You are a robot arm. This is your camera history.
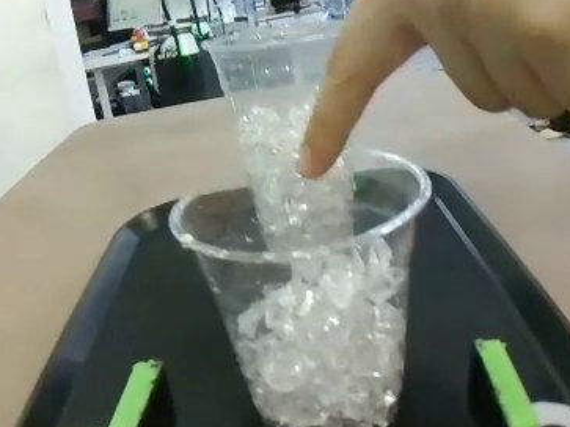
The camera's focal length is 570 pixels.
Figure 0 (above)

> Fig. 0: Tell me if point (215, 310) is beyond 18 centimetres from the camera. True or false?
True
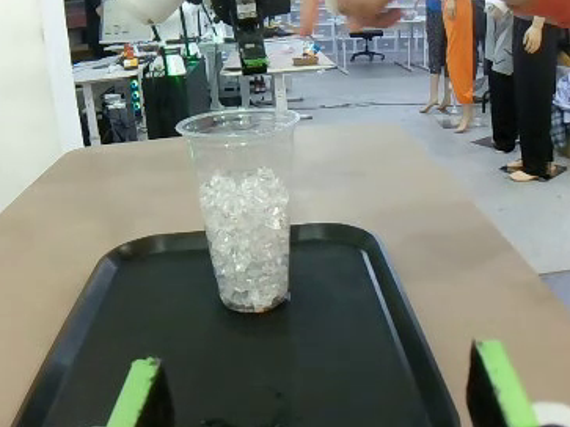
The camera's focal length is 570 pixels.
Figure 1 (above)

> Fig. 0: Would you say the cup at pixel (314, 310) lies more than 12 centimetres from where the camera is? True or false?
True
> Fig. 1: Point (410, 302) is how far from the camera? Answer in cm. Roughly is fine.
Somewhere near 42 centimetres.
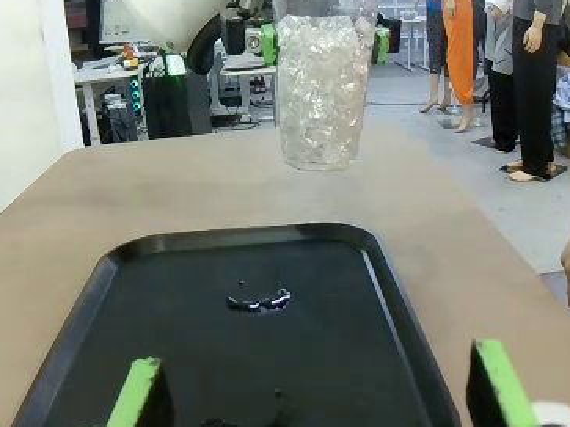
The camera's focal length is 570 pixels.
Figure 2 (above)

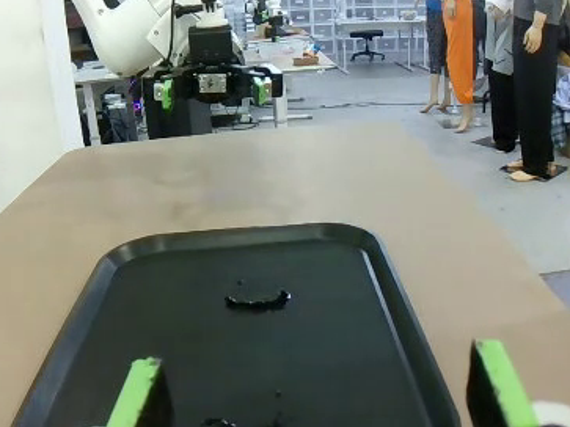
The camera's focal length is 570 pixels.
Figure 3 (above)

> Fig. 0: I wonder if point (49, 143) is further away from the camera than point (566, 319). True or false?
True
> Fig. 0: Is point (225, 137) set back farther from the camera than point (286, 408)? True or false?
True
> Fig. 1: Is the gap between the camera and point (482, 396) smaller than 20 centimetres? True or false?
True
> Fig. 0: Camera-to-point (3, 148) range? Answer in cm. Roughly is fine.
It's 176 centimetres away.
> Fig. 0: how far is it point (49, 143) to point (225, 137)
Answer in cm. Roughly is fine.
approx 133 centimetres
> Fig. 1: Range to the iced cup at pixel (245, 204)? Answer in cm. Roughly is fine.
It's roughly 40 centimetres from the lens.
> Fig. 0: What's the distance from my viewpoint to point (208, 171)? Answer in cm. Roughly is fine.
Approximately 56 centimetres.
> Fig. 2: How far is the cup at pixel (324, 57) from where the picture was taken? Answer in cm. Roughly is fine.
I'd say 36 centimetres.
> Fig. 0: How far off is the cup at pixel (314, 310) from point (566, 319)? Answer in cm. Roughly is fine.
That's roughly 14 centimetres.
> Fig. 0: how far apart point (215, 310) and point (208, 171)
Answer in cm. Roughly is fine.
Somewhere around 26 centimetres.
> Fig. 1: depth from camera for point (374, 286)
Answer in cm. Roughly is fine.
Point (374, 286) sits about 45 centimetres away.
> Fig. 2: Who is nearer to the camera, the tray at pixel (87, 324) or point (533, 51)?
The tray at pixel (87, 324).
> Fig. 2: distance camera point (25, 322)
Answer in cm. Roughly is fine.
It's 43 centimetres away.
